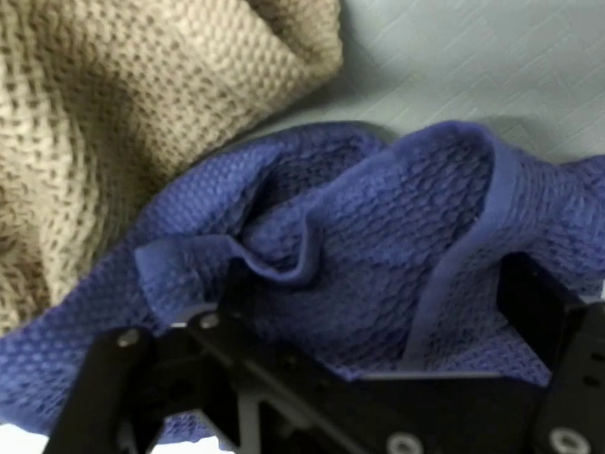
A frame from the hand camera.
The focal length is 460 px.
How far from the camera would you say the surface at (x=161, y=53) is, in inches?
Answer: 4.7 in
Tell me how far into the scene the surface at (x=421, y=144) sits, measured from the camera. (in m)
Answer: 0.124 m
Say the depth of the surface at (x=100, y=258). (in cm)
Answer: 13.1 cm
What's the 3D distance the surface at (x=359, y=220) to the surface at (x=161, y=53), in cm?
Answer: 7.0 cm
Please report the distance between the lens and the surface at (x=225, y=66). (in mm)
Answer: 112 mm
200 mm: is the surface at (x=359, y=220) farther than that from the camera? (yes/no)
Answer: no
